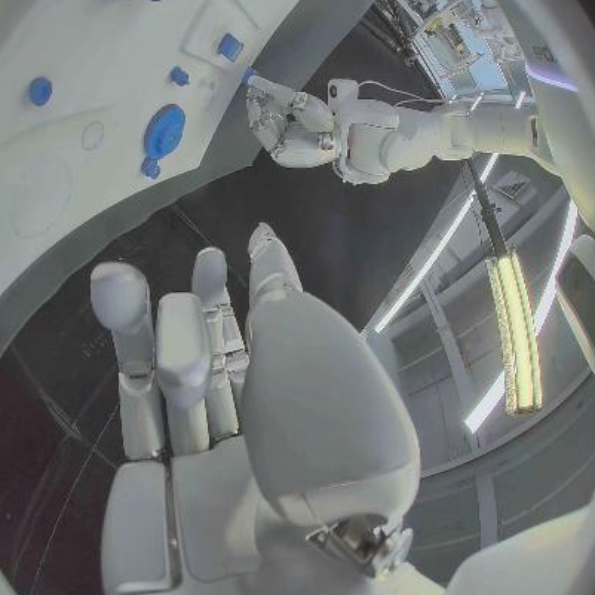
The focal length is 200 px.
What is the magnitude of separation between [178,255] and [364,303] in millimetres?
1162

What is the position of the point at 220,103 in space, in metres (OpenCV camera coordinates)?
(-0.119, -0.261, 0.258)

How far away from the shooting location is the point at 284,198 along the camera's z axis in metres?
1.050

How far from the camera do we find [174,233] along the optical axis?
28.41 inches

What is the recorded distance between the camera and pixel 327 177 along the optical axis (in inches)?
41.81

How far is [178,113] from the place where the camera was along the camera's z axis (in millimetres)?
176

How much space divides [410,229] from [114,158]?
150.9cm

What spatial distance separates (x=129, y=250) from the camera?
56.3 centimetres

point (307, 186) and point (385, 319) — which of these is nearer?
point (307, 186)

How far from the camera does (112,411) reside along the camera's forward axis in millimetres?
426

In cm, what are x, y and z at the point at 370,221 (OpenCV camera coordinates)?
(46.0, -38.1, 119.5)

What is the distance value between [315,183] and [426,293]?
2.385 metres

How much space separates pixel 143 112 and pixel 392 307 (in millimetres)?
2823

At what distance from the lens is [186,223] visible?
0.756 metres

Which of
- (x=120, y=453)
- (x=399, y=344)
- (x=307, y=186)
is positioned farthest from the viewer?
(x=399, y=344)

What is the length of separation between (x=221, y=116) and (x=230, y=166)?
274 millimetres

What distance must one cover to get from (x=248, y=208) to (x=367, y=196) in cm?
70.5

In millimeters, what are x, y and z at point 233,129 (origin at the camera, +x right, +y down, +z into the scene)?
(-136, -309, 383)

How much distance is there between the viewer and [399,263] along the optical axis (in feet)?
4.336

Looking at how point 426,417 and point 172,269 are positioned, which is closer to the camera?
point 172,269

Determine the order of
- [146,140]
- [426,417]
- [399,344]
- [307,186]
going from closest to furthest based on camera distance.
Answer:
[146,140] → [307,186] → [426,417] → [399,344]

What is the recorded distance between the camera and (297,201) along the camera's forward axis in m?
1.074

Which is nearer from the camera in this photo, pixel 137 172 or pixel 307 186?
pixel 137 172
